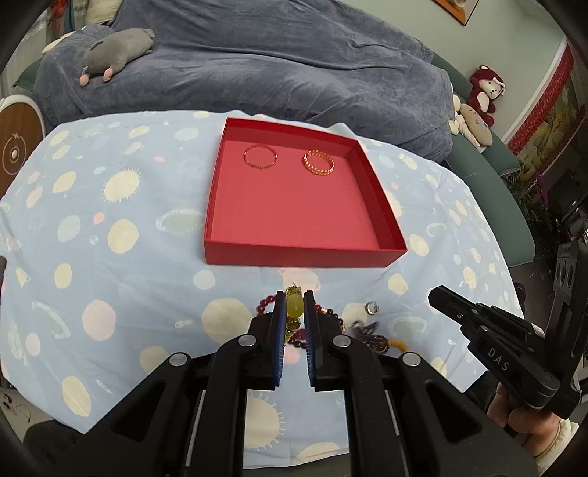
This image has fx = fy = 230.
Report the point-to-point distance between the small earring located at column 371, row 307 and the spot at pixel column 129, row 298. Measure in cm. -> I'd say 28.3cm.
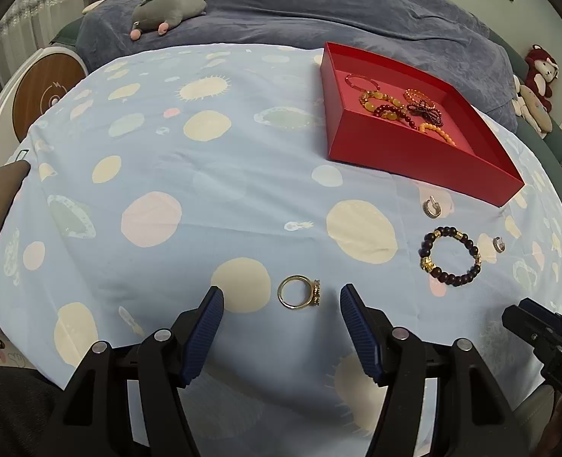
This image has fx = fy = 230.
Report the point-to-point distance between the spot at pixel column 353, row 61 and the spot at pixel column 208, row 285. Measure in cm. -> I'd say 37.1cm.
